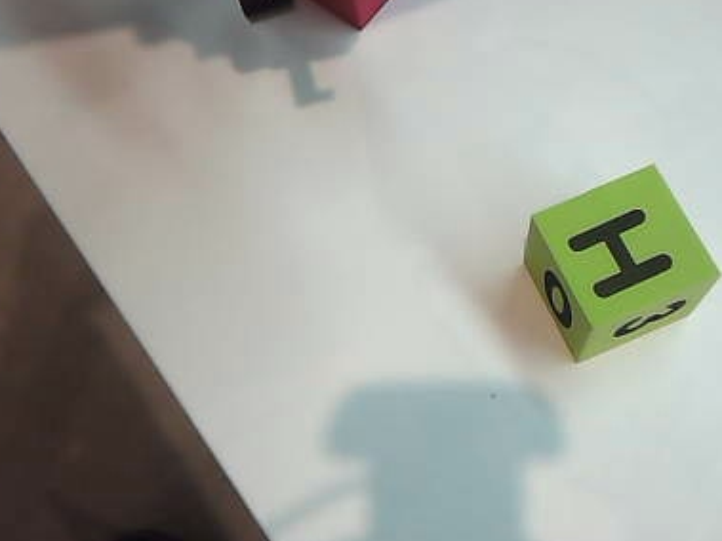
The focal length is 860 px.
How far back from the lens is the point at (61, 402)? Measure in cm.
117 cm.
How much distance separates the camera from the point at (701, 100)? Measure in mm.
385 mm.
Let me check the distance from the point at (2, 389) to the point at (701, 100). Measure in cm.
105 cm.
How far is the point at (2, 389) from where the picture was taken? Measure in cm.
119 cm.
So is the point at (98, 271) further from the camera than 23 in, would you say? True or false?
False.
